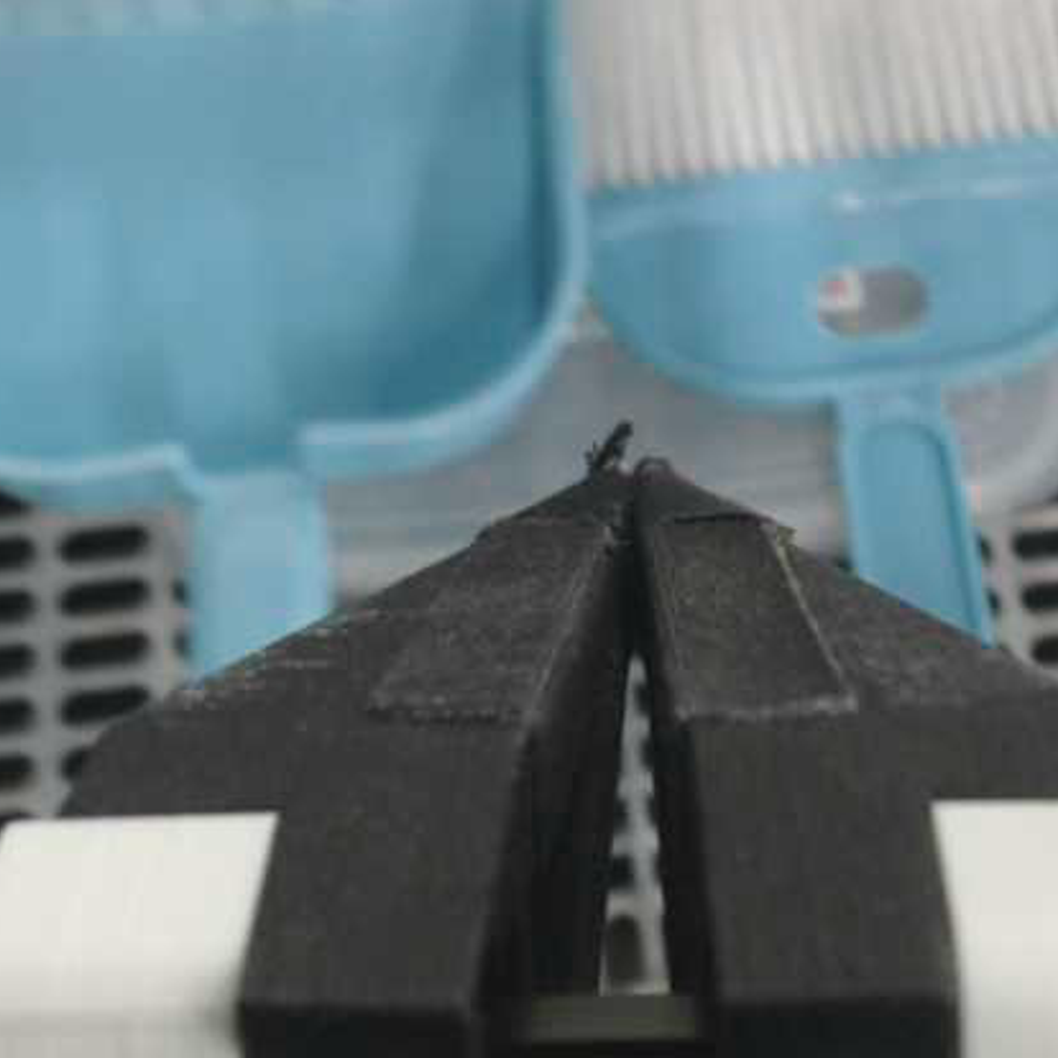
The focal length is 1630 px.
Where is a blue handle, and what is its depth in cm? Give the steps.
Location: (913, 540)
Edge pixels: (848, 533), (966, 510)
Size in pixels = sqrt((966 - 848)**2 + (533 - 510)**2) = 120 px
True size ~ 2.5 cm
Depth = focal length * true size / size in pixels = 1630 * 2.5 / 120 = 34.0 cm
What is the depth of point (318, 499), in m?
0.329
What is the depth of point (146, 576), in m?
0.411
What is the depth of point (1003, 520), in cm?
42.1
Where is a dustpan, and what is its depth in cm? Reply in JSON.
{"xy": [231, 238], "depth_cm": 36.9}
